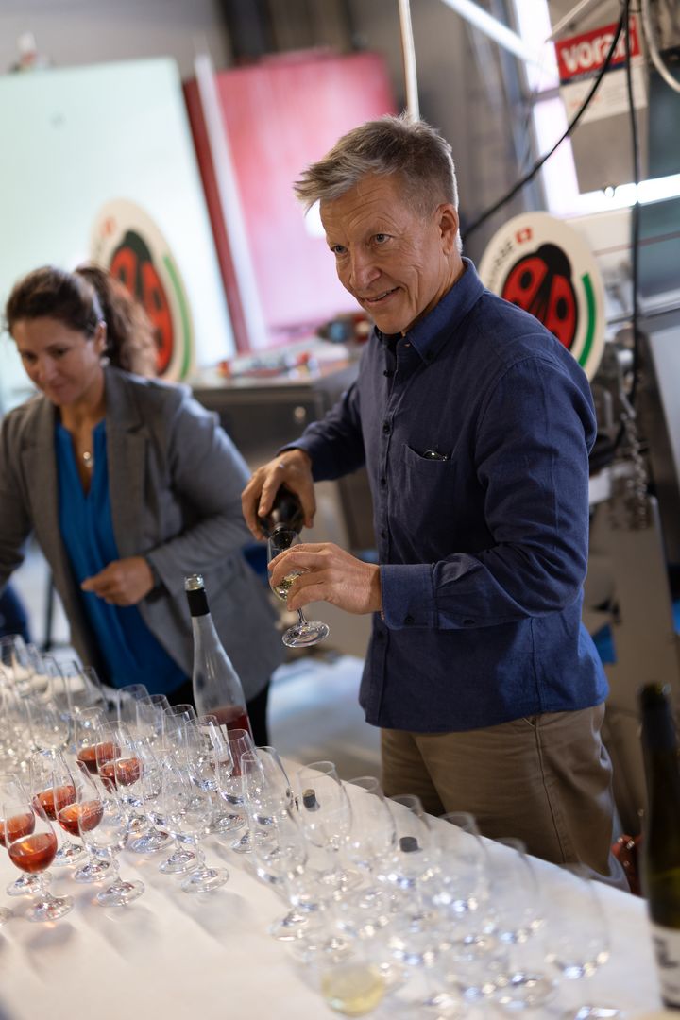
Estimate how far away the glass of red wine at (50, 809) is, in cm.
162.2
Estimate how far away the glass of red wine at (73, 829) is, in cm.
160.2
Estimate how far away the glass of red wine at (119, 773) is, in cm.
166.0
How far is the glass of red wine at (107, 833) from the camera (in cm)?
158.1
